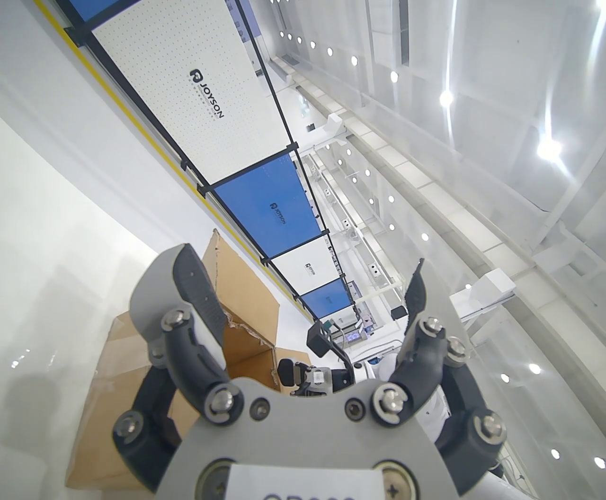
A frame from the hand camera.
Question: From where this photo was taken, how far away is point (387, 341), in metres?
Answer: 7.238

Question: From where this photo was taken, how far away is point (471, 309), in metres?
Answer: 6.881

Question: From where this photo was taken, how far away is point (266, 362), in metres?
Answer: 0.544

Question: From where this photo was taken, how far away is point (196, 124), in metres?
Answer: 2.011

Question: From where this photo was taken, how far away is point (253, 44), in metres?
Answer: 1.715

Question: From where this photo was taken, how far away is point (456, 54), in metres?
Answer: 5.950

